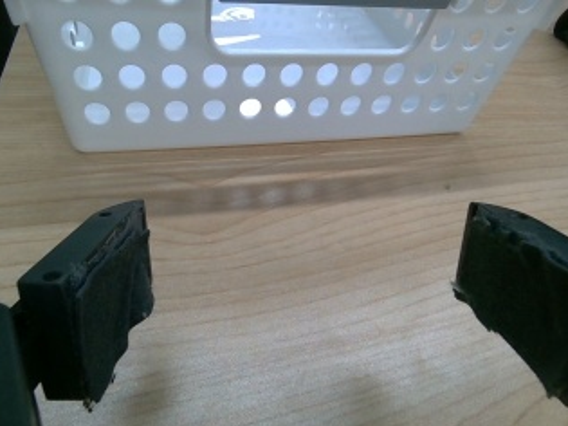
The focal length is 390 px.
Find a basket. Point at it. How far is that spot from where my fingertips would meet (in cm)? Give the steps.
Where the fingertips would meet: at (298, 242), depth ≈ 11.4 cm
Basket: at (271, 82), depth ≈ 15.5 cm
Ahead = object depth − fingertip depth = 15.5 − 11.4 = 4.1 cm
Right of the fingertips ≈ -0.7 cm
Down from the fingertips ≈ -6.1 cm
Straight-line distance = √(ahead² + right² + down²) = √(4.1² + (-0.7)² + (-6.1)²) = 7.4 cm
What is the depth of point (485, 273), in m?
0.087
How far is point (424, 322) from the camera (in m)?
0.131
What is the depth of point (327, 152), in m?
0.183
